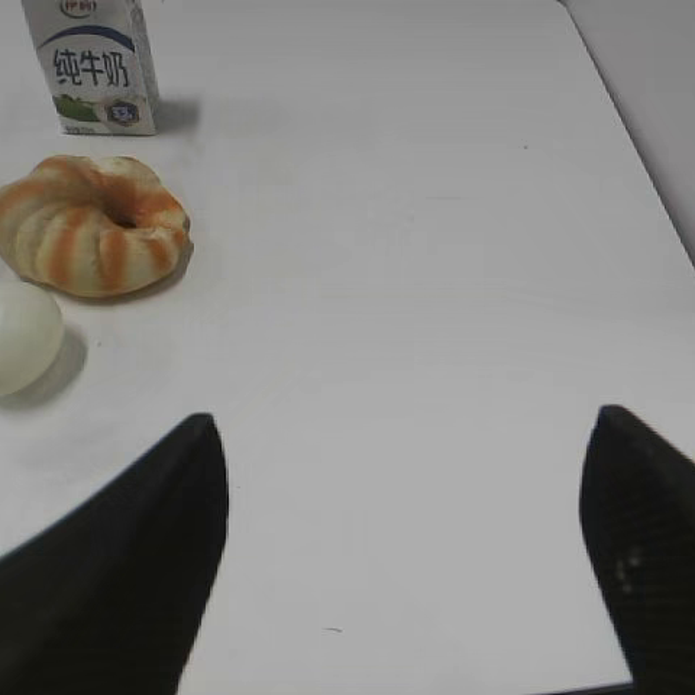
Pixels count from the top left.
What's the horizontal offset of the bun located at (89,225) from the tool tip in this view (inches)? Format: JSON Use signs: + is right.
Answer: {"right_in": -7.0}
Lateral offset, tool tip to the egg located at (10,338) (inches)? Format: JSON Count right as positive.
Answer: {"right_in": -7.5}
how far do I still have to push forward to be even with the egg located at (10,338)
I need it in inches. Format: JSON
Answer: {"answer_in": 8.7}
How much does the wrist need to advance for the fingertips to be even with the bun located at (89,225) (inches)? Format: JSON
Answer: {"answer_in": 11.8}
